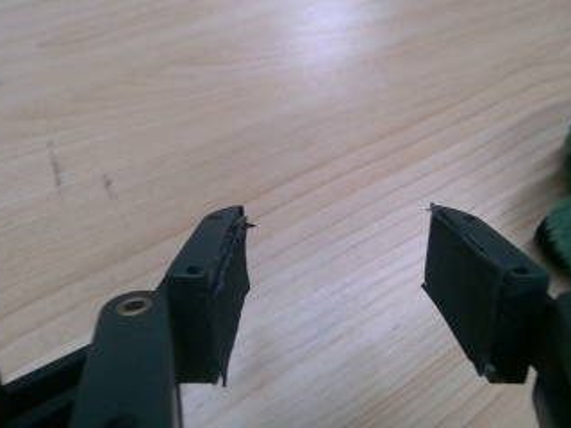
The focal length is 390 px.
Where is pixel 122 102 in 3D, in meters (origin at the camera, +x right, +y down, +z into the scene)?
(-0.087, -0.060, 0.208)

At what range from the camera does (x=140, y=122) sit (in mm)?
202

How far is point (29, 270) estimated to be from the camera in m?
0.160

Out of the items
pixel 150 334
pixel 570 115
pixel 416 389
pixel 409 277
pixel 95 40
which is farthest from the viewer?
pixel 95 40

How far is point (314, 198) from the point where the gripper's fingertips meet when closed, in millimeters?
70

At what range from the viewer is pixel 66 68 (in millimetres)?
221

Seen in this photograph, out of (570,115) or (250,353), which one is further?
(570,115)

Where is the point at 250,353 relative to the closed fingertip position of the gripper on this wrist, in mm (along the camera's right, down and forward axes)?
(-26, 46, 33)

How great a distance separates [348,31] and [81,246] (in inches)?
7.81

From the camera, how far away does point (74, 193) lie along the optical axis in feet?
0.587

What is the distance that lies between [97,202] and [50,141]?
4.7 centimetres

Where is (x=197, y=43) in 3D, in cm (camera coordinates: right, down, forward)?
(-5.3, -10.3, 23.4)

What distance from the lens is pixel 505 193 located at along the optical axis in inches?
7.28

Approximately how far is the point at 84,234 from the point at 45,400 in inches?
4.65

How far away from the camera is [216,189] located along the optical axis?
18.2 centimetres

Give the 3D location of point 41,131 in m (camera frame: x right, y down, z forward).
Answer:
(-0.123, -0.042, 0.197)

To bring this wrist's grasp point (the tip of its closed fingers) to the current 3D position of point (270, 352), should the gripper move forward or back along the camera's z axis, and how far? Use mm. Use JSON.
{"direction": "forward", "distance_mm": 34}

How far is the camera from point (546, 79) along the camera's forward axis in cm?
22.7

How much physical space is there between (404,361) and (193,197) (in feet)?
0.372

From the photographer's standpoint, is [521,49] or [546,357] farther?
[521,49]

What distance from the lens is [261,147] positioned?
195mm

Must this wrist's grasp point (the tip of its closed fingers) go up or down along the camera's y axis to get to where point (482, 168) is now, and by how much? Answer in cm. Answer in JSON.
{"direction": "up", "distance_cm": 2.9}

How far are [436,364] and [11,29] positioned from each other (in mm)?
295

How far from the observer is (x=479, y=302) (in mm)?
76

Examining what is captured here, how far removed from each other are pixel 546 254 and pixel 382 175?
8.1 cm

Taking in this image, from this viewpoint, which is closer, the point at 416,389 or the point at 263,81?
the point at 416,389

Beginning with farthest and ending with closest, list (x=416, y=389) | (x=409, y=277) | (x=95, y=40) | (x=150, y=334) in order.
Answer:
1. (x=95, y=40)
2. (x=409, y=277)
3. (x=416, y=389)
4. (x=150, y=334)
